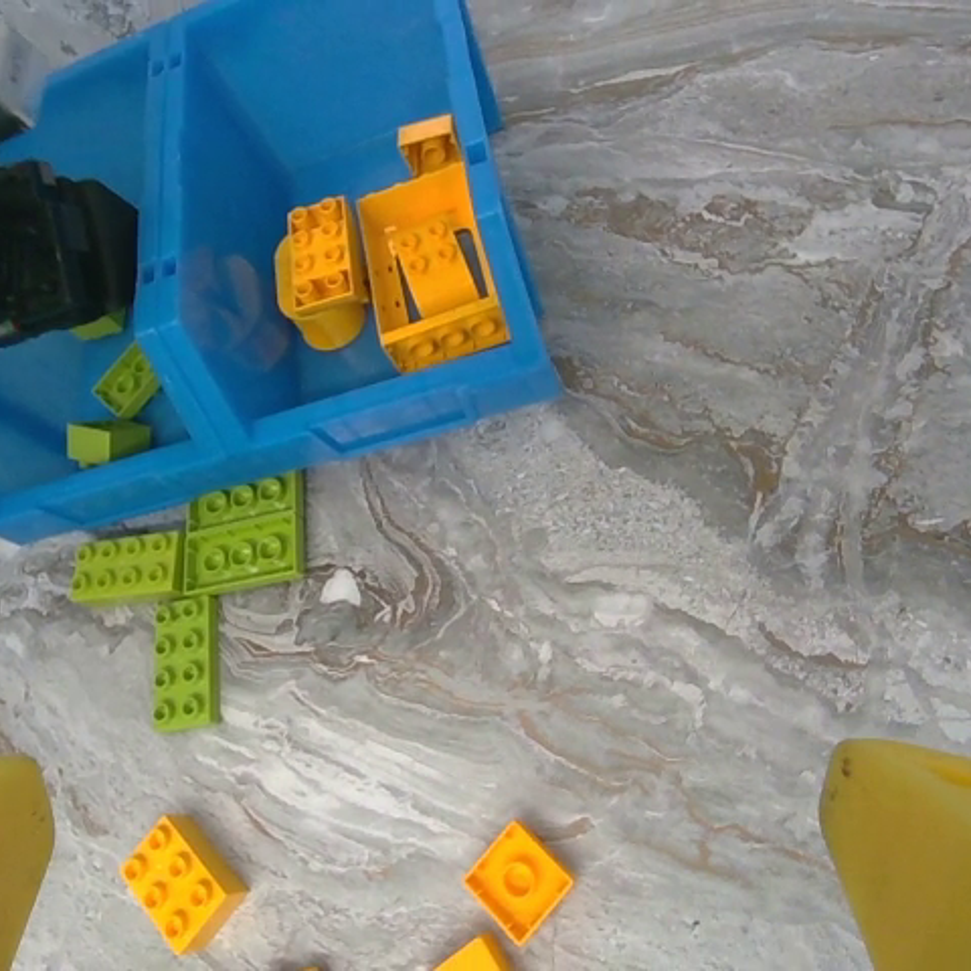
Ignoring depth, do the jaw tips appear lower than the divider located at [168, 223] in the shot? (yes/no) Yes
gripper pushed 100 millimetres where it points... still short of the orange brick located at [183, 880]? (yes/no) Yes
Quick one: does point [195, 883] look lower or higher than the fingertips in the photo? Lower
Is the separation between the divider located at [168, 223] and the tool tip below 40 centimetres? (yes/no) Yes
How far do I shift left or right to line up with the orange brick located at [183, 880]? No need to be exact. Left by 11 centimetres
